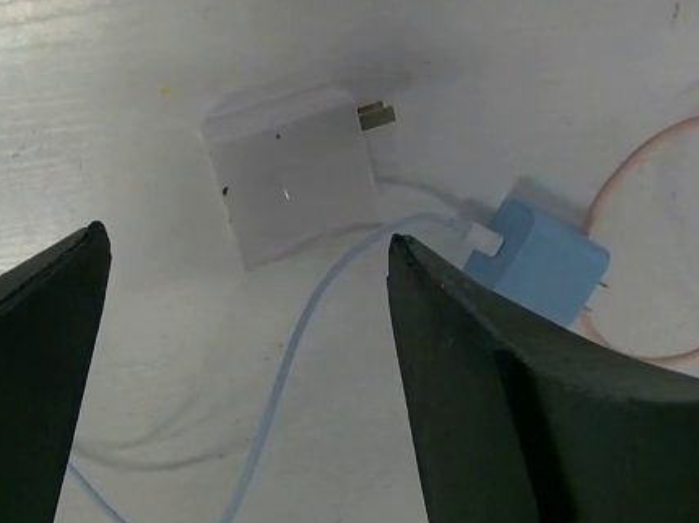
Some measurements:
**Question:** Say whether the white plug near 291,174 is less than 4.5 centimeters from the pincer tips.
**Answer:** No

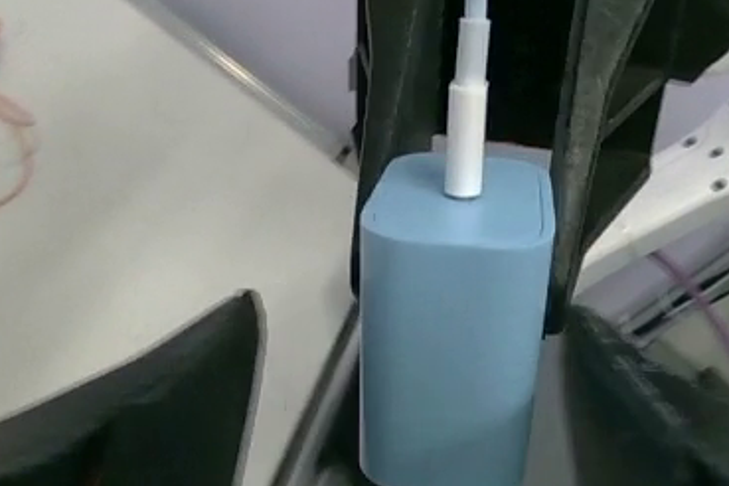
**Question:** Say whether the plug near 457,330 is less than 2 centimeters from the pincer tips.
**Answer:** No

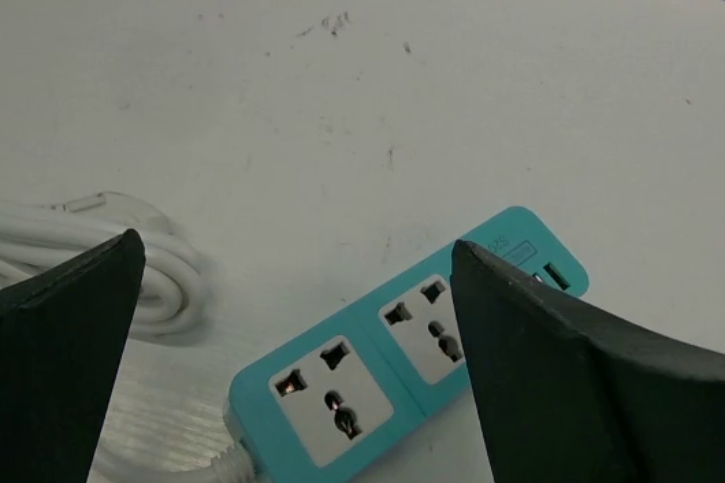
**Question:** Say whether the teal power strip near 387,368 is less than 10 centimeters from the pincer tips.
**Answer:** Yes

